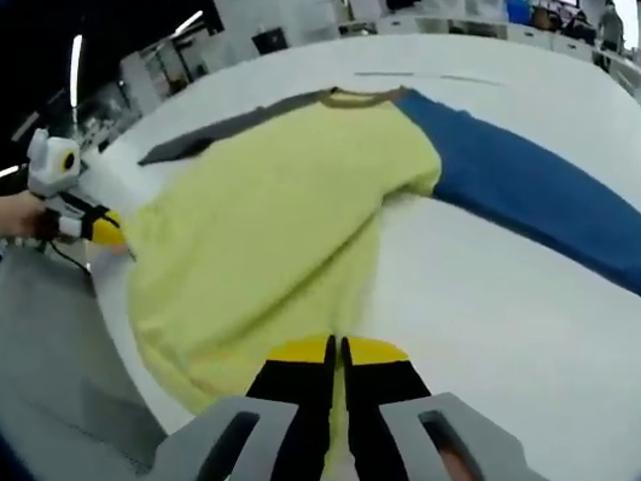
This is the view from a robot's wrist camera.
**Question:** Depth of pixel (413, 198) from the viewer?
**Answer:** Approximately 186 mm.

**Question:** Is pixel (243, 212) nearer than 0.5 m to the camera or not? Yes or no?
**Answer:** Yes.

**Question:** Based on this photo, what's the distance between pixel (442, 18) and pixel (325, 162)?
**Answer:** Approximately 2284 mm.

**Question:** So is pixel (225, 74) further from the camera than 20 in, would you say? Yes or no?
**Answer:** Yes.

